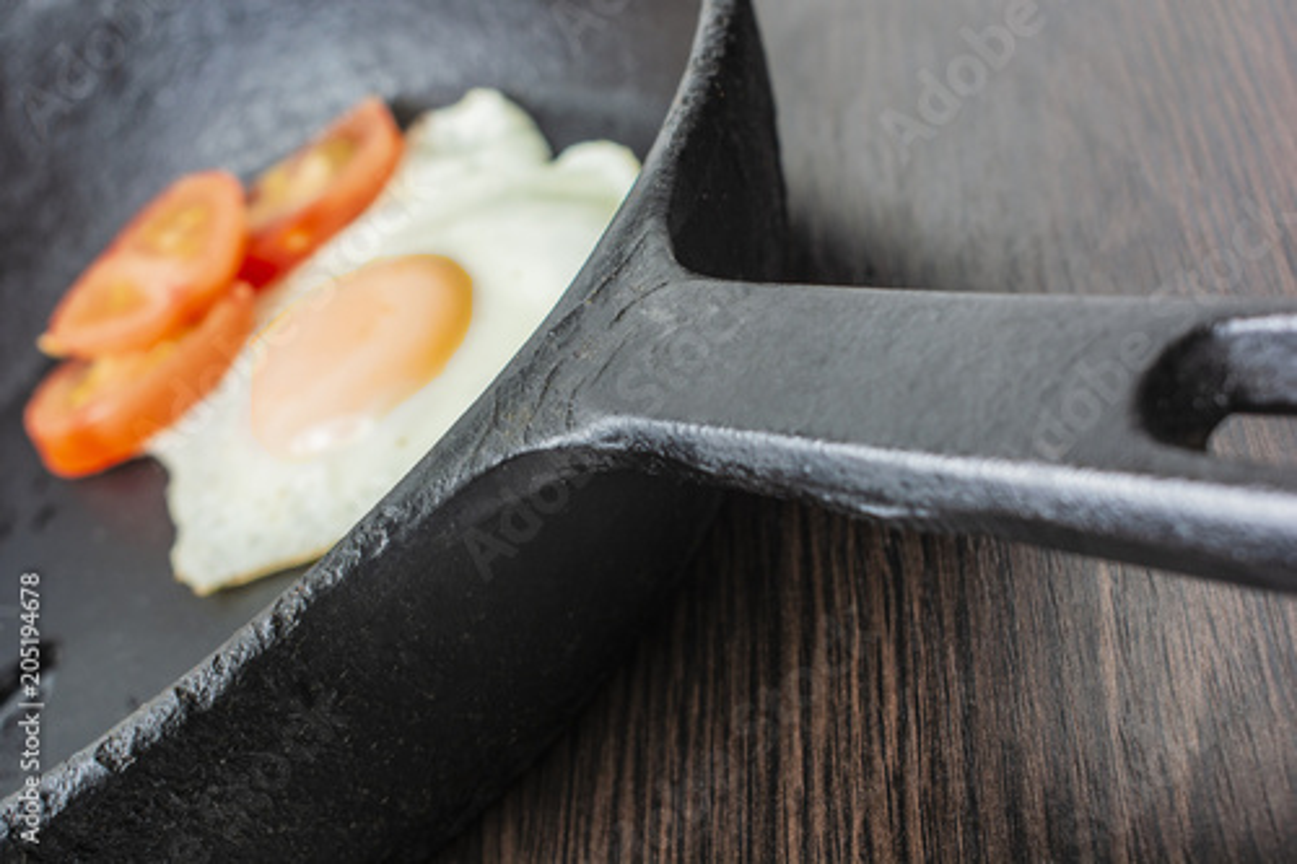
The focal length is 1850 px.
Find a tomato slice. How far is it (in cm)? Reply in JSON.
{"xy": [133, 390], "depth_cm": 33.7}
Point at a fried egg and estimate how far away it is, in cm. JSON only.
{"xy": [382, 341], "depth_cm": 30.6}
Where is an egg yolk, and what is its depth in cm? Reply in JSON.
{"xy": [356, 351], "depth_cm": 30.9}
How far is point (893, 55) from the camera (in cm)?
33.0
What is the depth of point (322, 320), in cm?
31.8
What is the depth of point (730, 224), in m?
0.25
